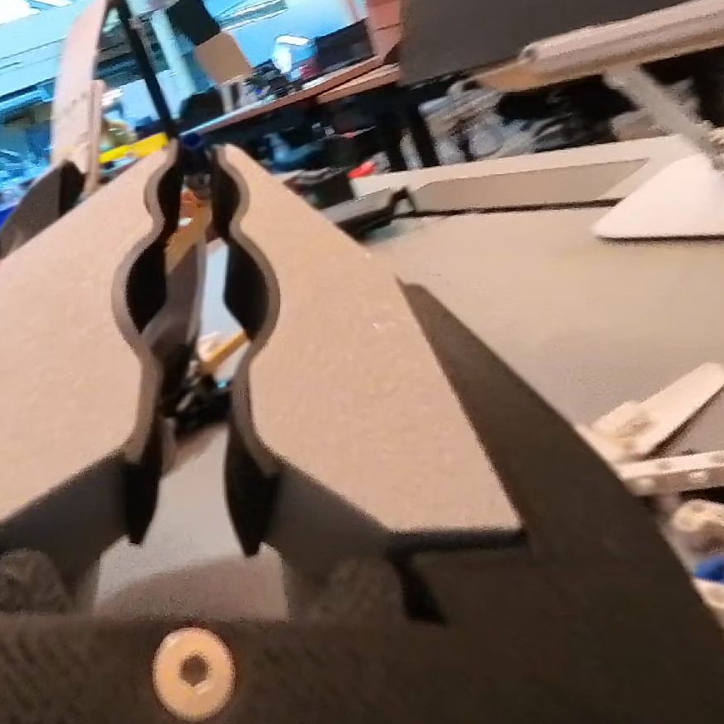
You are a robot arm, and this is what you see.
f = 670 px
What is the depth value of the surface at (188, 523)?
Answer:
Roughly 35.6 cm from the viewpoint.
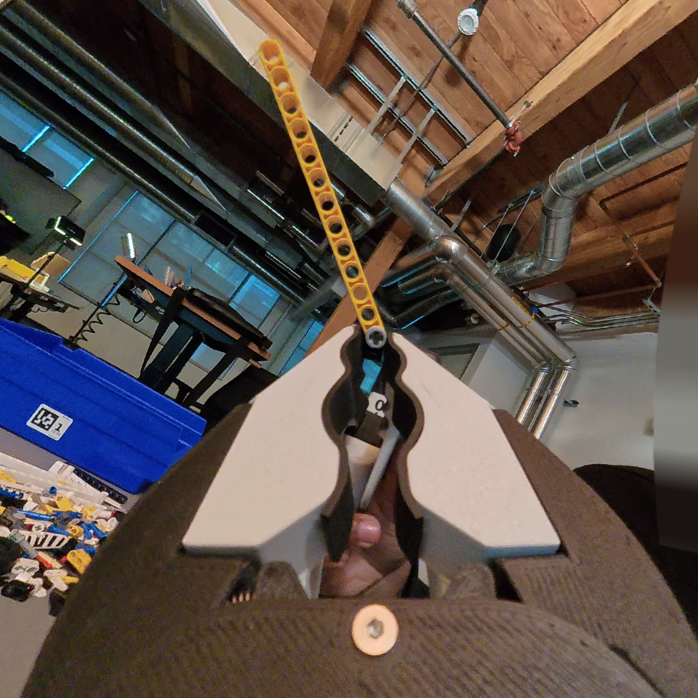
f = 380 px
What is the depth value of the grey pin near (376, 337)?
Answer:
Roughly 13.4 cm from the viewpoint.
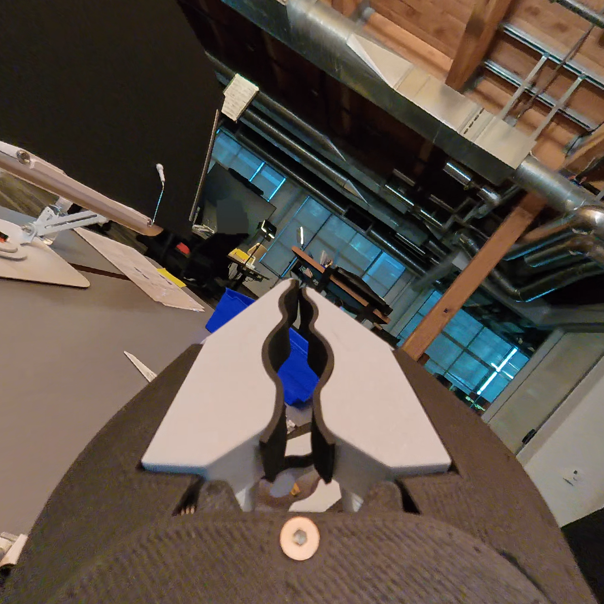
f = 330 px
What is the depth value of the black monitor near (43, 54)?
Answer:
Roughly 32.5 cm from the viewpoint.
